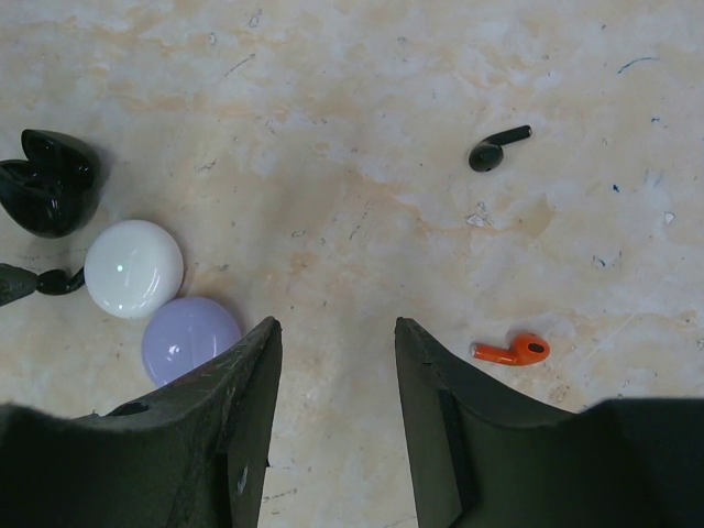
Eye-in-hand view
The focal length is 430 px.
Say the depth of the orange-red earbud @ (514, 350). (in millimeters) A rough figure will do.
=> Roughly 192 millimeters.
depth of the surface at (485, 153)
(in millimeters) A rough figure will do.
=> Roughly 192 millimeters.
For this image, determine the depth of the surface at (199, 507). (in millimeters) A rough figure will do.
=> Roughly 65 millimeters.
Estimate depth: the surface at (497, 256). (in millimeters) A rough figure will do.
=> Roughly 200 millimeters.
